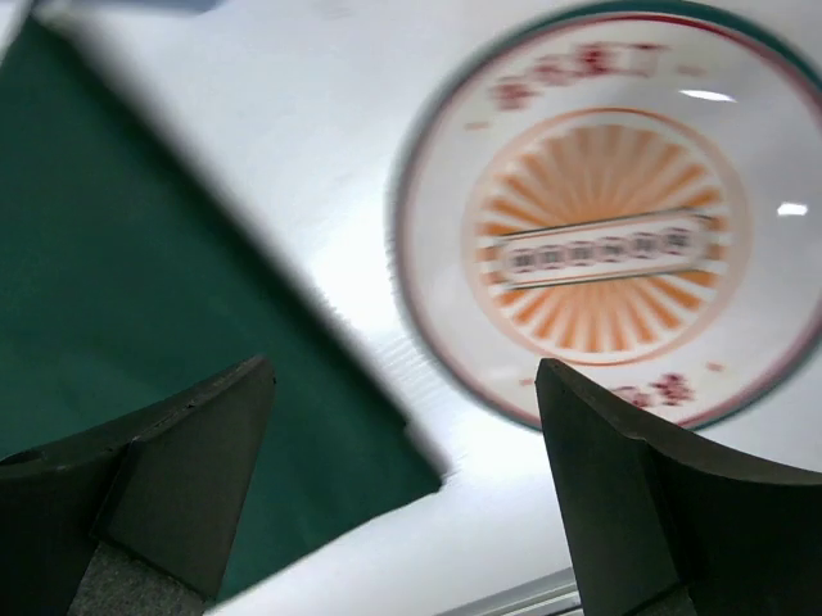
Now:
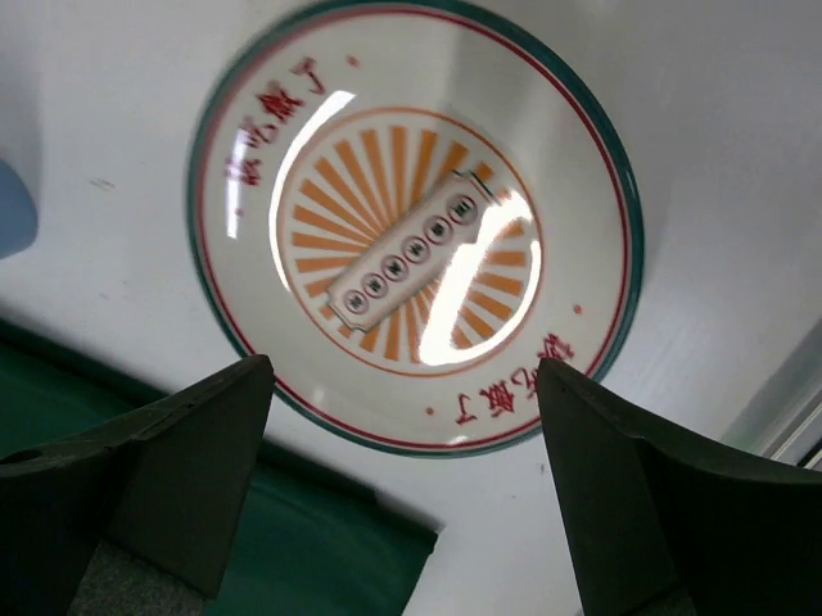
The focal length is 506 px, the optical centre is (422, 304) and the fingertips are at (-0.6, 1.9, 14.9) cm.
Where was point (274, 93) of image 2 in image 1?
[597, 51]
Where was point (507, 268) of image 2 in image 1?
[678, 305]
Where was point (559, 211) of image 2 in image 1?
[757, 288]
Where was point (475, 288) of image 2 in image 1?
[639, 306]
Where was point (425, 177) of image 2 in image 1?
[665, 198]
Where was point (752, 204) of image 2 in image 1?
out of view
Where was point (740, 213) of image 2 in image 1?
out of view
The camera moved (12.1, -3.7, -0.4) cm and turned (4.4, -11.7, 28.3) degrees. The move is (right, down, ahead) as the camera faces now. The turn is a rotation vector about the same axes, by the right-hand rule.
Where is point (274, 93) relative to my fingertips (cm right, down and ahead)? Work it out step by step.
In image 1: (597, 51)
Lens distortion: small
Without the rotation = (597, 51) rotated by (-4.4, 11.7, -28.3) degrees = (567, 3)
Shift in x = 567 − 274 = 293 px
Pixels from centre = 567 − 422 = 145 px
Depth = (focal length × move right − pixels from centre × move ahead) ÷ shift = (506 × 12.1 − 145 × (-0.4)) ÷ 293 = (6122.6 − (-58)) ÷ 293 = 6180.6 ÷ 293 = 21.1 cm
Right of the camera = (x − centre x) × depth ÷ focal length = (274 − 422) × 21.1 ÷ 506 = -6.2 cm
Down from the camera = (y − centre y) × depth ÷ focal length = (93 − 304) × 21.1 ÷ 506 = -8.8 cm
Offset = (right, down, depth) − fingertips = (-6.2, -8.8, 21.1) − (-0.6, 1.9, 14.9) = (-5.6, -10.7, 6.2) cm
If I closed now, would that point be between the fingertips? no
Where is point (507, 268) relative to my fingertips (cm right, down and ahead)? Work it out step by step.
In image 1: (678, 305)
Lens distortion: small
Without the rotation = (678, 305) rotated by (-4.4, 11.7, -28.3) degrees = (792, 181)
Shift in x = 792 − 507 = 285 px
Pixels from centre = 792 − 422 = 370 px
Depth = (focal length × move right − pixels from centre × move ahead) ÷ shift = (506 × 12.1 − 370 × (-0.4)) ÷ 285 = (6122.6 − (-148)) ÷ 285 = 6270.6 ÷ 285 = 22.0 cm
Right of the camera = (x − centre x) × depth ÷ focal length = (507 − 422) × 22.0 ÷ 506 = 3.7 cm
Down from the camera = (y − centre y) × depth ÷ focal length = (268 − 304) × 22.0 ÷ 506 = -1.6 cm
Offset = (right, down, depth) − fingertips = (3.7, -1.6, 22.0) − (-0.6, 1.9, 14.9) = (4.3, -3.5, 7.1) cm
If I closed now, would that point be between the fingertips? no
